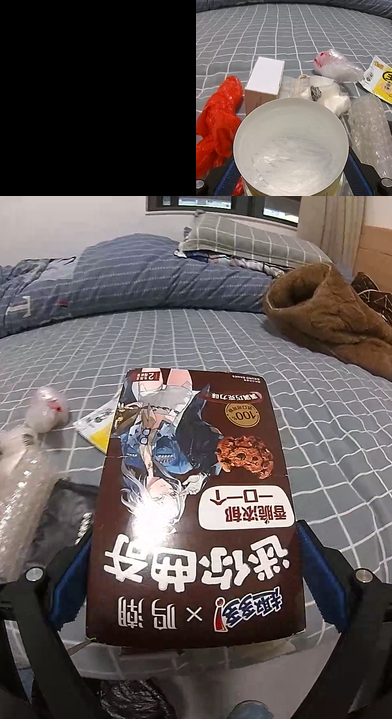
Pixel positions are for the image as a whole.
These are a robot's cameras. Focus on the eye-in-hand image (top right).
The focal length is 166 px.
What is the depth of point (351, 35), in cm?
48.5
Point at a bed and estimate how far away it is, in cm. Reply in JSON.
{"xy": [293, 28], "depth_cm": 49.8}
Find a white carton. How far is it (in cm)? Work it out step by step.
Pixel: (264, 82)
Opposite edges: (247, 83), (278, 91)
Span in the image = √((278 - 247)² + (91 - 83)²) = 32 px
Actual span ≈ 3.9 cm
Depth = focal length · actual span / span in the image = 166 · 3.9 / 32 = 20.2 cm
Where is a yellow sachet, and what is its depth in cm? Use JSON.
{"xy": [382, 82], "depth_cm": 30.0}
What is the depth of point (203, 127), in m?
0.172
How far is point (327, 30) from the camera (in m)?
0.496
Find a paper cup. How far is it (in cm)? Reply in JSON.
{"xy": [290, 149], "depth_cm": 9.0}
